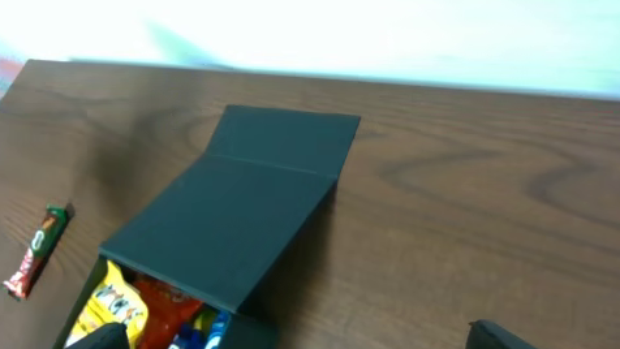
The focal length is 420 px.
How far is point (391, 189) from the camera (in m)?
0.419
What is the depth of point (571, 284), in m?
0.319
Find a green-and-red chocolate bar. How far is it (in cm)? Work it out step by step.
Location: (18, 284)
Edge pixels: (11, 296), (63, 207)
Span in the image = sqrt((63 - 11)**2 + (296 - 207)**2) = 103 px
Physical span ~ 14.3 cm
Depth = focal length * physical span / span in the image = 420 * 14.3 / 103 = 58.3 cm
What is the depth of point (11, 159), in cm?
79.9
